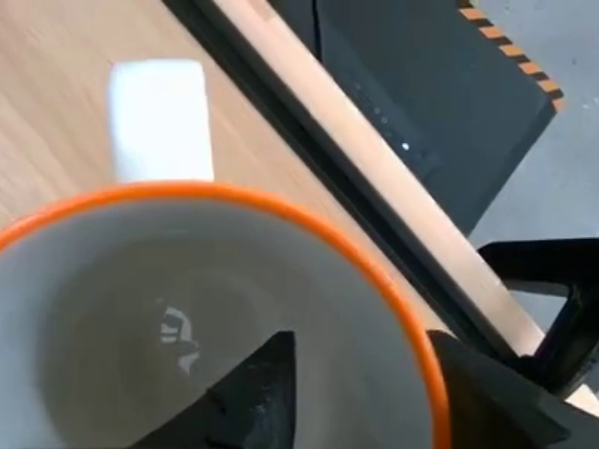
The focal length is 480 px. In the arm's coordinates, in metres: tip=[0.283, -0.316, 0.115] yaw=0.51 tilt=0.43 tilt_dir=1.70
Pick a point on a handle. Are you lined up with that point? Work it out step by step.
Handle: at (586, 270)
Spot straight below the gripper: (311, 327)
Offset right in the picture: about 0.134 m
Offset up in the picture: about 0.023 m
Picture right, in the arm's axes = (cos(yaw), sin(yaw)) = (cos(0.51), sin(0.51)) = (0.873, 0.488)
Picture up, in the arm's axes = (-sin(yaw), cos(yaw)) = (-0.488, 0.873)
Move = offset right * picture right + offset up * picture up = 0.134 * (0.873, 0.488) + 0.023 * (-0.488, 0.873) = (0.106, 0.085) m
New position = tip + move = (0.283, -0.316) + (0.106, 0.085) = (0.389, -0.231) m
Length of the move = sqrt(0.106^2 + 0.085^2) = 0.136 m
Lined up (within 0.02 m)? 0.136 >= 0.02, so no
